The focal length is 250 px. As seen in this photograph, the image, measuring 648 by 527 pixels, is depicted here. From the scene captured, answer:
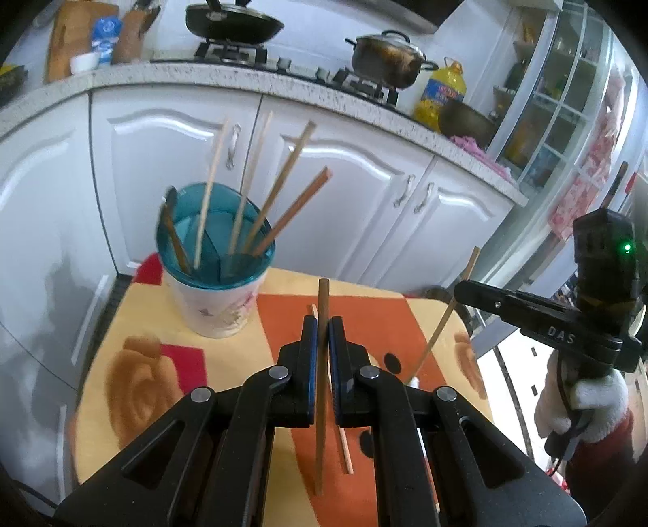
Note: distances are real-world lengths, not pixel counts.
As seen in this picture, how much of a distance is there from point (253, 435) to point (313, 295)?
32.6 centimetres

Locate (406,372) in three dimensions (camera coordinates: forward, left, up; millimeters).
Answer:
(326, -125, -156)

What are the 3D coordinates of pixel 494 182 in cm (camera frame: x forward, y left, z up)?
(59.9, -53.4, 25.5)

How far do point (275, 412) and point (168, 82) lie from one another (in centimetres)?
57.4

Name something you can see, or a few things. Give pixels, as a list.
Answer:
- dark wooden chopstick [322, 365]

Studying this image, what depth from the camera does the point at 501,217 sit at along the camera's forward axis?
740mm

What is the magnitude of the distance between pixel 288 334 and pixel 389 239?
1.763 feet

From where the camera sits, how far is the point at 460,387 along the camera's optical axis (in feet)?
1.08

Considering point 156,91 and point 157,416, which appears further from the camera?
point 156,91

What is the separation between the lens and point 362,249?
2.557 feet

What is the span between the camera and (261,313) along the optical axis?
325 millimetres

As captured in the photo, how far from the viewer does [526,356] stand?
1.26m

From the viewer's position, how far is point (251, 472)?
0.04 metres

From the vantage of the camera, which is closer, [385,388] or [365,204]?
[385,388]

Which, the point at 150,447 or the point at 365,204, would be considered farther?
the point at 365,204

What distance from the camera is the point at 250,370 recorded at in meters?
0.27

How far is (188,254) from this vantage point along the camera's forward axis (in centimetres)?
24.7

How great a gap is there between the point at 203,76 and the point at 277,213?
1.304 ft
